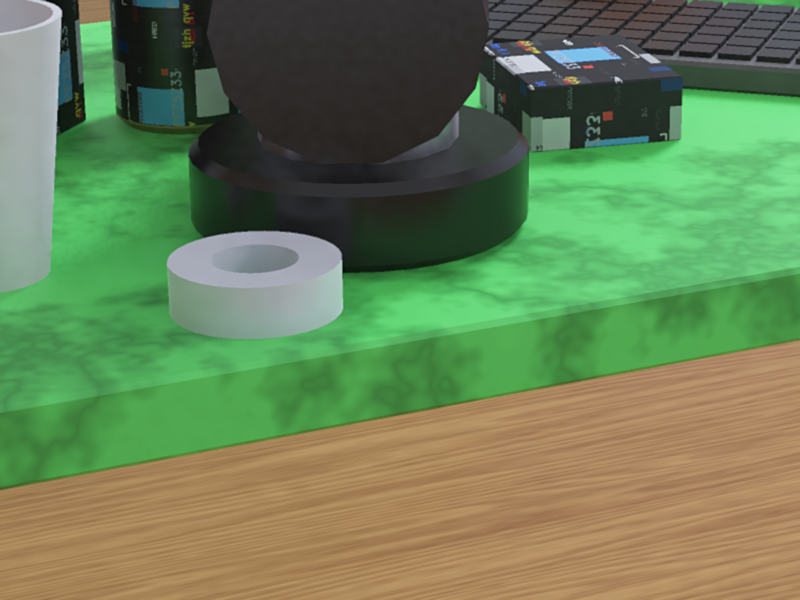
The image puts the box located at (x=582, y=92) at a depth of 100.6 cm.
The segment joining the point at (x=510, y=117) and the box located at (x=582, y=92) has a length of 4.4 cm.
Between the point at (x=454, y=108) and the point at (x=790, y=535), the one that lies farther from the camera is the point at (x=790, y=535).
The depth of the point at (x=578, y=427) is 288.3 cm.
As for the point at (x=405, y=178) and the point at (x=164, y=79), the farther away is the point at (x=164, y=79).
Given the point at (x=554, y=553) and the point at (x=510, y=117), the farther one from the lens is the point at (x=554, y=553).
